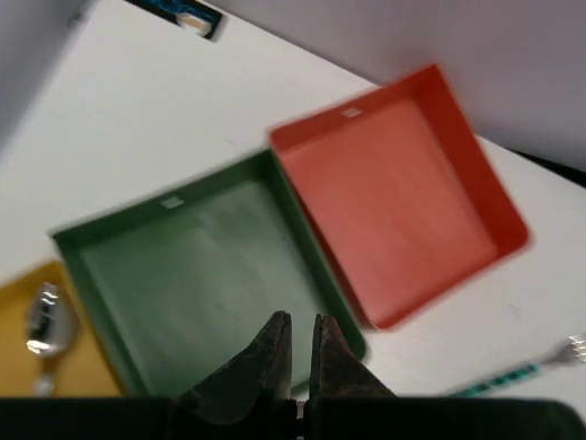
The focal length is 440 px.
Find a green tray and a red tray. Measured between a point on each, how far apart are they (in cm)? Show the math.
Green tray: at (180, 273), depth ≈ 39.8 cm
Red tray: at (411, 211), depth ≈ 45.3 cm
Gap across the image ≈ 22.8 cm
Depth gap = 45.3 - 39.8 = 5.5 cm
Total distance = √(gap across the image² + depth gap²) = √(22.8² + 5.5²) = 23.5 cm
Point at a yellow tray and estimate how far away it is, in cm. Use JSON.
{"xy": [3, 369], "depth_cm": 35.7}
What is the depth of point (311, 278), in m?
0.42
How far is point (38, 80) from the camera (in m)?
0.41
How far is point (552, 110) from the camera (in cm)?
43.4
